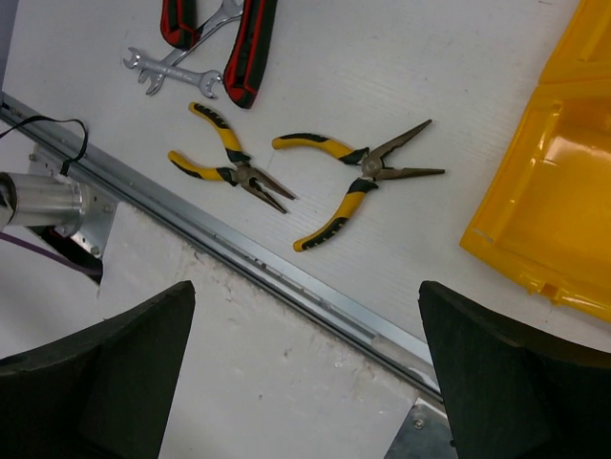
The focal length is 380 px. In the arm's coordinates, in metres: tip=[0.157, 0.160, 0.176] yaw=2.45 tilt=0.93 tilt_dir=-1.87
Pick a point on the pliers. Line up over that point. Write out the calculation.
Pliers: at (355, 179)
Spot straight below the gripper: (408, 258)
Error right in the picture ≈ -0.043 m
Error up in the picture ≈ 0.068 m
Picture right, in the arm's axes = (cos(yaw), sin(yaw)) = (cos(2.45), sin(2.45)) = (-0.770, 0.638)
Picture up, in the arm's axes = (-sin(yaw), cos(yaw)) = (-0.638, -0.770)
Move = error right · picture right + error up · picture up = -0.043 · (-0.770, 0.638) + 0.068 · (-0.638, -0.770) = (-0.010, -0.080) m
Target = tip + move = (0.157, 0.160) + (-0.010, -0.080) = (0.147, 0.080) m
Length of the move = √((-0.010)² + (-0.080)²) = 0.081 m
Already lined up (within 0.02 m)? 0.081 ≥ 0.02, so no
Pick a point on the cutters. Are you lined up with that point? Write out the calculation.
Cutters: at (250, 40)
Spot straight below the gripper: (408, 258)
Error right in the picture ≈ -0.148 m
Error up in the picture ≈ 0.210 m
Picture right, in the arm's axes = (cos(yaw), sin(yaw)) = (cos(2.45), sin(2.45)) = (-0.770, 0.638)
Picture up, in the arm's axes = (-sin(yaw), cos(yaw)) = (-0.638, -0.770)
Move = error right · picture right + error up · picture up = -0.148 · (-0.770, 0.638) + 0.210 · (-0.638, -0.770) = (-0.020, -0.256) m
Target = tip + move = (0.157, 0.160) + (-0.020, -0.256) = (0.137, -0.096) m
Length of the move = √((-0.020)² + (-0.256)²) = 0.257 m
Lined up (within 0.02 m)? 0.257 ≥ 0.02, so no
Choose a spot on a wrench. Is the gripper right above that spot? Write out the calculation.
Wrench: at (178, 71)
Spot straight below the gripper: (408, 258)
Error right in the picture ≈ -0.253 m
Error up in the picture ≈ 0.203 m
Picture right, in the arm's axes = (cos(yaw), sin(yaw)) = (cos(2.45), sin(2.45)) = (-0.770, 0.638)
Picture up, in the arm's axes = (-sin(yaw), cos(yaw)) = (-0.638, -0.770)
Move = error right · picture right + error up · picture up = -0.253 · (-0.770, 0.638) + 0.203 · (-0.638, -0.770) = (0.065, -0.318) m
Target = tip + move = (0.157, 0.160) + (0.065, -0.318) = (0.222, -0.158) m
Length of the move = √(0.065² + (-0.318)²) = 0.325 m
Lined up (within 0.02 m)? 0.325 ≥ 0.02, so no
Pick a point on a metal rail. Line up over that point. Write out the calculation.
Metal rail: at (239, 251)
Spot straight below the gripper: (408, 258)
Error right in the picture ≈ -0.177 m
Error up in the picture ≈ 0.002 m
Picture right, in the arm's axes = (cos(yaw), sin(yaw)) = (cos(2.45), sin(2.45)) = (-0.770, 0.638)
Picture up, in the arm's axes = (-sin(yaw), cos(yaw)) = (-0.638, -0.770)
Move = error right · picture right + error up · picture up = -0.177 · (-0.770, 0.638) + 0.002 · (-0.638, -0.770) = (0.135, -0.114) m
Target = tip + move = (0.157, 0.160) + (0.135, -0.114) = (0.292, 0.046) m
Length of the move = √(0.135² + (-0.114)²) = 0.177 m
Already lined up (within 0.02 m)? 0.177 ≥ 0.02, so no
